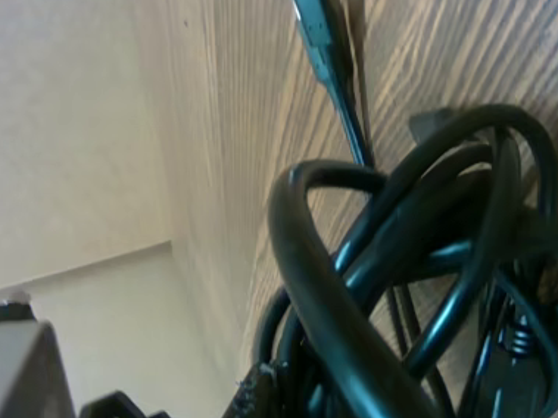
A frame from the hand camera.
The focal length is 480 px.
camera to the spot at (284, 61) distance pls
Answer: 23.3 centimeters.
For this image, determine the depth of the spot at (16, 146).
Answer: 71.8 centimeters.
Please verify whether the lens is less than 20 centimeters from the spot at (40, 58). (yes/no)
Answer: No.
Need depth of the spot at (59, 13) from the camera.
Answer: 57.9 centimeters.
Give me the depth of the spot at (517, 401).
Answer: 11.9 centimeters.
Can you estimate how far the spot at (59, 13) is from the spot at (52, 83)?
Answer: 10.4 centimeters.
